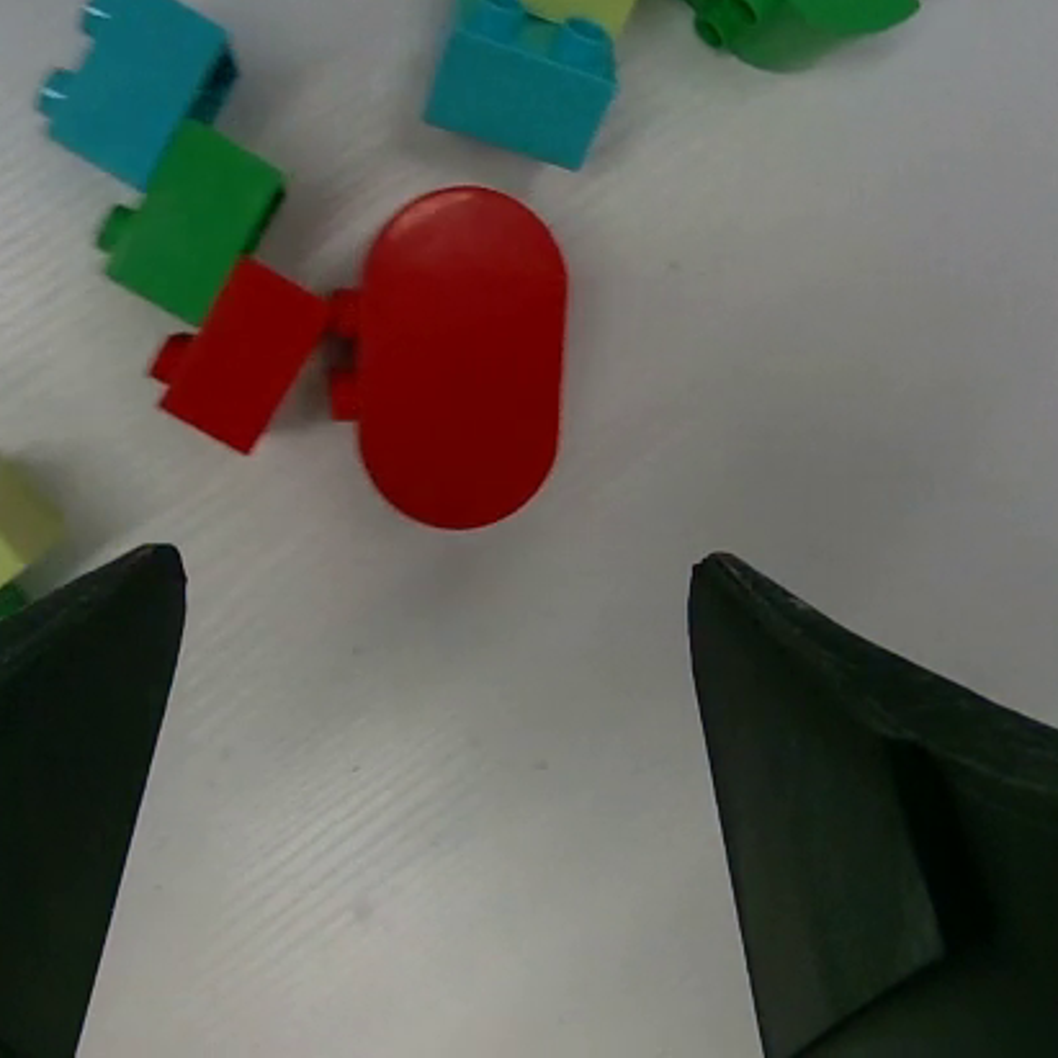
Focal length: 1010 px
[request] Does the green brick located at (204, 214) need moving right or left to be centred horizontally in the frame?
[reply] right
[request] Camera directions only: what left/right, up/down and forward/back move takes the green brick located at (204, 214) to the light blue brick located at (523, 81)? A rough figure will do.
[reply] right 6 cm, up 2 cm, forward 0 cm
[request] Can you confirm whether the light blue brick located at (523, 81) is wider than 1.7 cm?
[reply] yep
